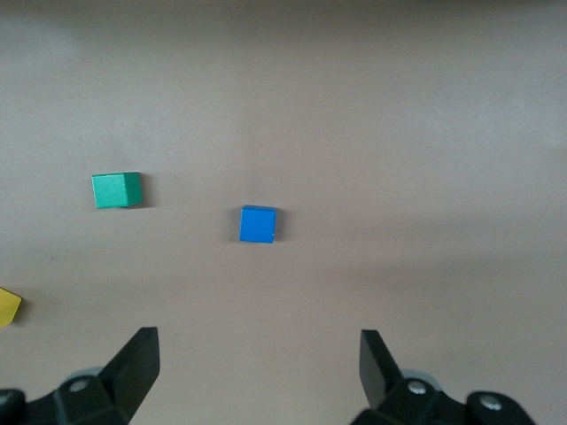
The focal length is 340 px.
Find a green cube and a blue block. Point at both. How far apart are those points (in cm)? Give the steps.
Green cube: pixel (117, 189), depth ≈ 50.0 cm
Blue block: pixel (259, 225), depth ≈ 50.2 cm
Gap across the image ≈ 21.4 cm
Depth gap = 50.2 - 50.0 = 0.2 cm
Distance = √(gap across the image² + depth gap²) = √(21.4² + 0.2²) = 21.4 cm
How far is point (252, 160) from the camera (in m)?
0.541
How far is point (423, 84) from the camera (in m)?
0.525
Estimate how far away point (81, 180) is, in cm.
54.5
